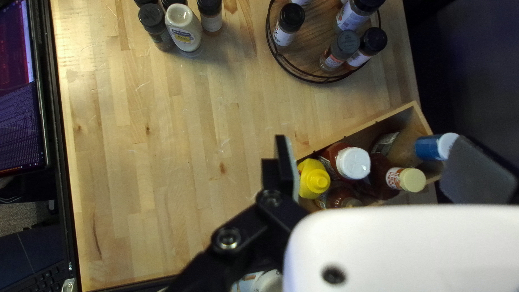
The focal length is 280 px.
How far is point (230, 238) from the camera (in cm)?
10.3
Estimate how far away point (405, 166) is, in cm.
47.9
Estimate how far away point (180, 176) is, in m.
0.587
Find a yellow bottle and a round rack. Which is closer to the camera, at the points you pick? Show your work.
Yellow bottle: at (314, 181), depth ~ 45.8 cm
Round rack: at (296, 57), depth ~ 59.7 cm
Comparison: 45.8 < 59.7
Closer: yellow bottle
